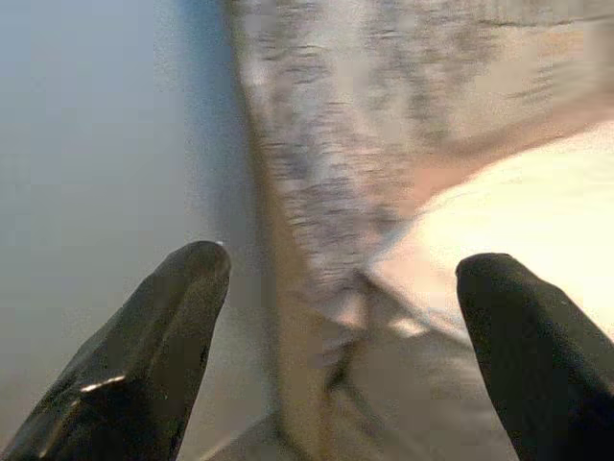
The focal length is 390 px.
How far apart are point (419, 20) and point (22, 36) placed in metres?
0.441

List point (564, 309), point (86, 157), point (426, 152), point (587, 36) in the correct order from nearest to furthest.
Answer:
point (564, 309) < point (86, 157) < point (426, 152) < point (587, 36)

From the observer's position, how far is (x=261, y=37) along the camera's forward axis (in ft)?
1.349

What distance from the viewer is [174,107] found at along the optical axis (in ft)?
1.490

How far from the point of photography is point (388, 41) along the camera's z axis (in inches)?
18.70

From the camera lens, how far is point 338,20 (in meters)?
0.422

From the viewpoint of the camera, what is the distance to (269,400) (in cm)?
81.5

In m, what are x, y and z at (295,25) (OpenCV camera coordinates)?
(-0.016, -0.213, 0.407)

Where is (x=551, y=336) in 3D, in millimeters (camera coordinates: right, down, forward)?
(41, 18, 66)

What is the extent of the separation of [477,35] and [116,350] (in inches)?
26.96

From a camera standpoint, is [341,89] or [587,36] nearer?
[341,89]

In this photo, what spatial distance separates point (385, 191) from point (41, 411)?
0.423 metres

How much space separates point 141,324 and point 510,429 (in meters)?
0.073

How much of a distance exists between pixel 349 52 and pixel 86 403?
17.63 inches

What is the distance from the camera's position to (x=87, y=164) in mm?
422

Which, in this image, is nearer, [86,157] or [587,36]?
[86,157]

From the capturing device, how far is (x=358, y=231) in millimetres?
436

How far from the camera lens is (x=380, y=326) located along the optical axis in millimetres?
510

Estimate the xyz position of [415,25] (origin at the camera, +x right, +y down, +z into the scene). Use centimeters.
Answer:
(13.7, -26.4, 50.3)

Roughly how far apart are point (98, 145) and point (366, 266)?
1.067ft

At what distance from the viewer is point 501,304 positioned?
8.2 cm

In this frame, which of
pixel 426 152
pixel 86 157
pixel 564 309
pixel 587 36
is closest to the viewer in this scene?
pixel 564 309
